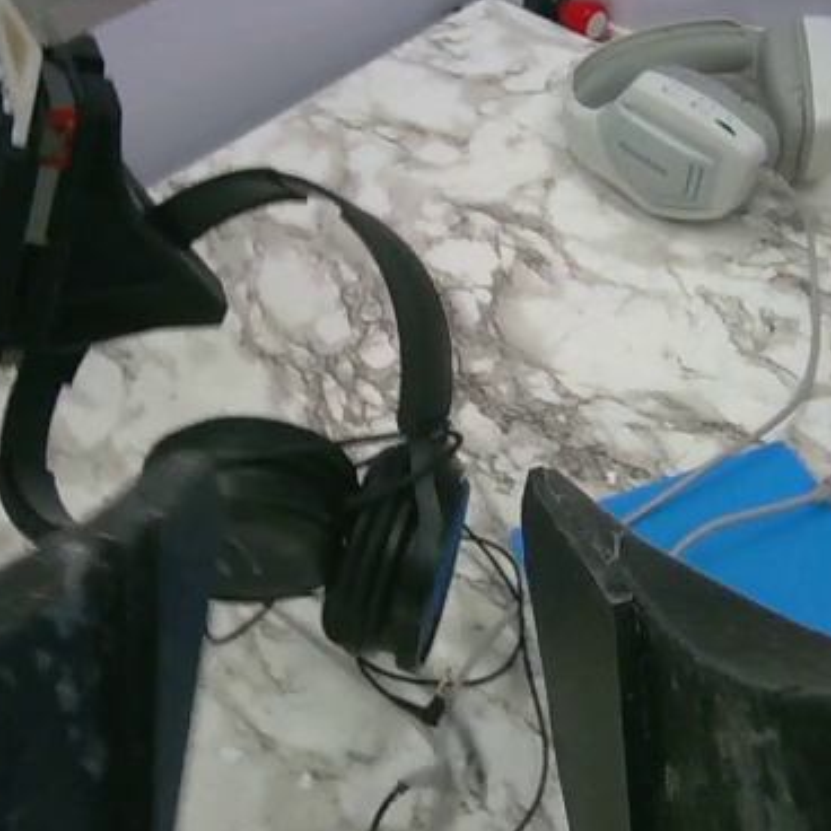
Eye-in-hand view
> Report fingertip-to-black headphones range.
around 4.4 in
